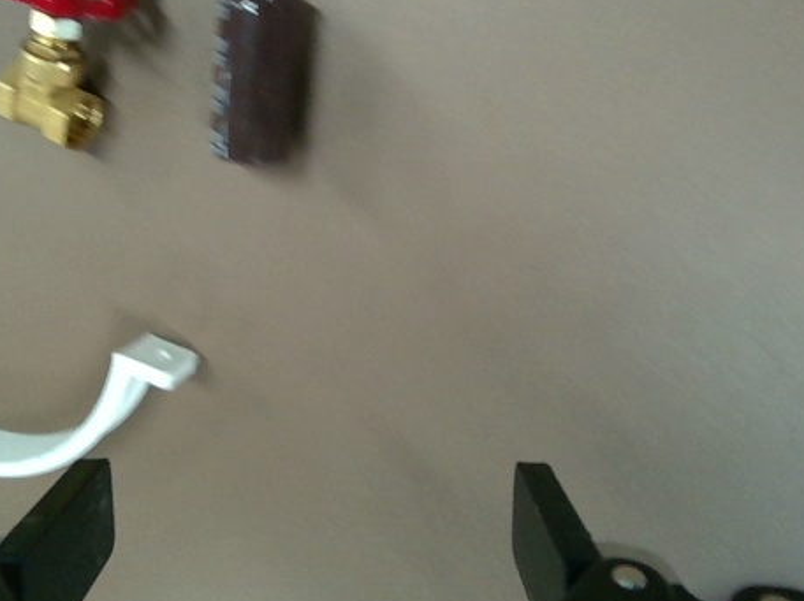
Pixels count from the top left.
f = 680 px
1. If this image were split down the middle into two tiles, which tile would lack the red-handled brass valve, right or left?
right
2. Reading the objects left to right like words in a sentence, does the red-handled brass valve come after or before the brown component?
before
